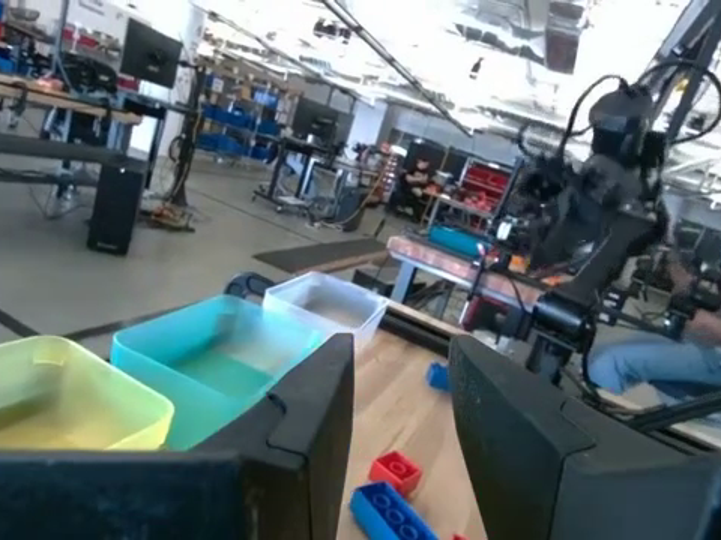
1. In the picture, is the red block @ (394, 470) further left or further right than the yellow bin @ (26, 395)?
right
2. Hey, if I nudge the gripper 110 mm forward, are the fingertips going to end up past the red block @ (394, 470)? (yes/no)
no
3. Is 300 mm of forward travel enough to carry the fingertips beyond the point where they line up with the yellow bin @ (26, 395)? (yes/no)
yes
